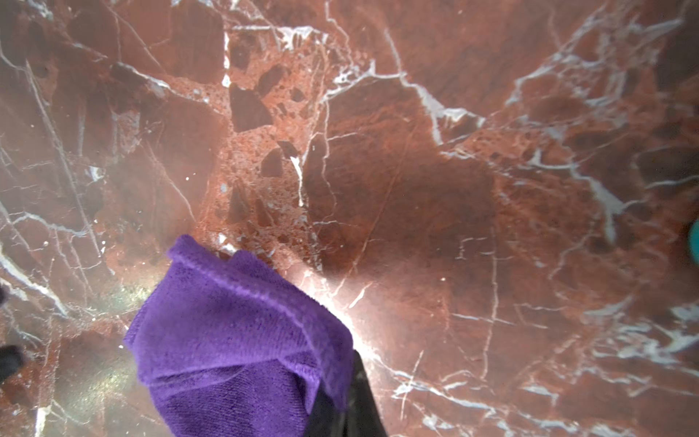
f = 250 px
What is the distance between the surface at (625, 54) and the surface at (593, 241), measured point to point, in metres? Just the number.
0.076
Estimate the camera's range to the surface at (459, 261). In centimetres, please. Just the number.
12.9
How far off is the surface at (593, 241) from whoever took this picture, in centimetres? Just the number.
11.5
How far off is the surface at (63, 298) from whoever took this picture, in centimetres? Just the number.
19.9
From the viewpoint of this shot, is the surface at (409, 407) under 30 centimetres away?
Yes.
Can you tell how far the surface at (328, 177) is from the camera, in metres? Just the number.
0.139
